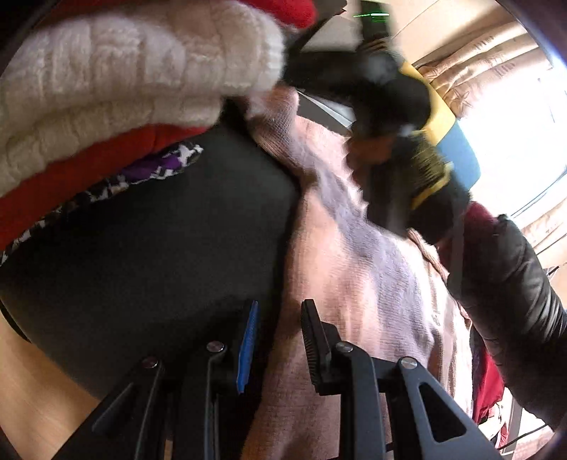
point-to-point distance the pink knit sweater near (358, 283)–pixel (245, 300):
9.4cm
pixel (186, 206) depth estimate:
13.0cm
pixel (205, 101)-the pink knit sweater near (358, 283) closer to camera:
pixel (205, 101)
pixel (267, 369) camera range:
10.8cm
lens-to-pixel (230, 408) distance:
9.0cm
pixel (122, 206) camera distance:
10.4cm
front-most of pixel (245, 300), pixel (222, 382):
pixel (222, 382)
